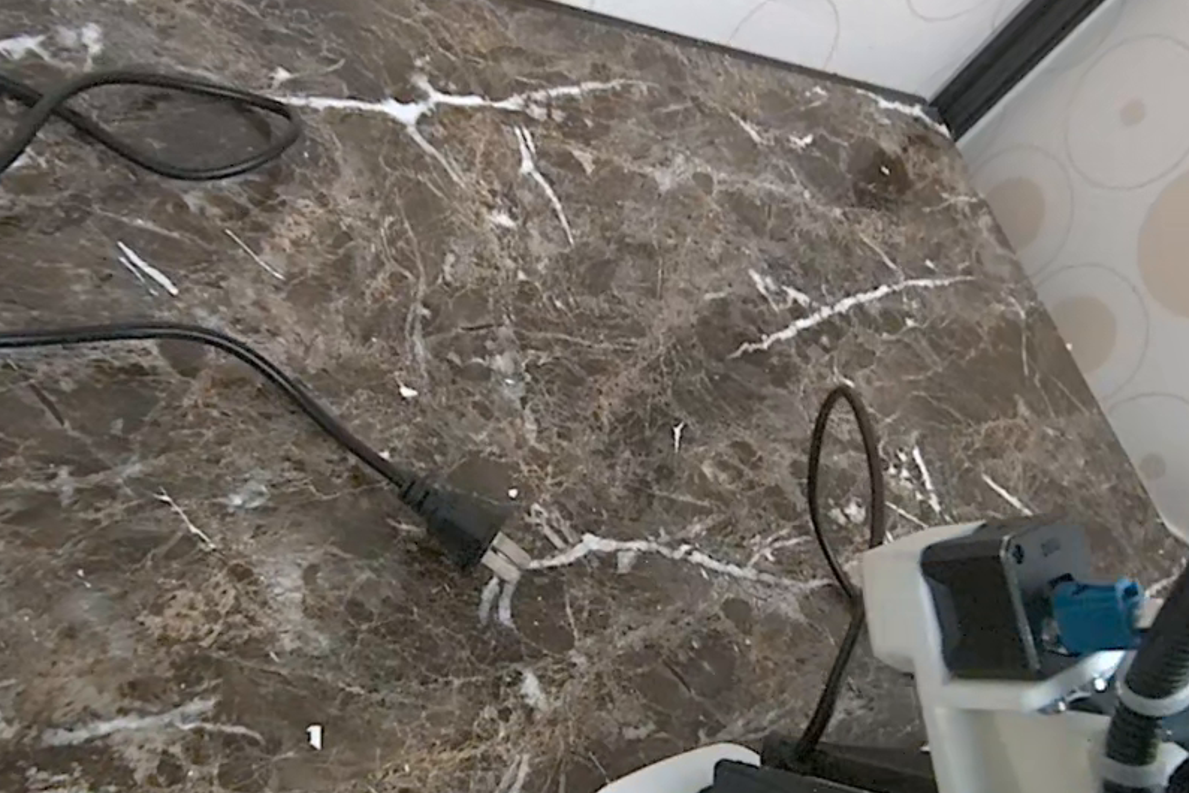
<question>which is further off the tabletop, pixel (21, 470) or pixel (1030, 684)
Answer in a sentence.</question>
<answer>Of pixel (21, 470) and pixel (1030, 684), pixel (1030, 684) is higher.</answer>
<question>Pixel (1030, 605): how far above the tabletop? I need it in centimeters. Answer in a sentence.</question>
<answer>Pixel (1030, 605) is 18.5 cm above the tabletop.</answer>
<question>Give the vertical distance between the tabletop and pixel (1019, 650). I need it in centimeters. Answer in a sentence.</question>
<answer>Measured up from the tabletop, pixel (1019, 650) is at 18.0 cm.</answer>
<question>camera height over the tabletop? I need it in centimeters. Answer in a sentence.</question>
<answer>The lens's height over the tabletop is 31.3 cm.</answer>
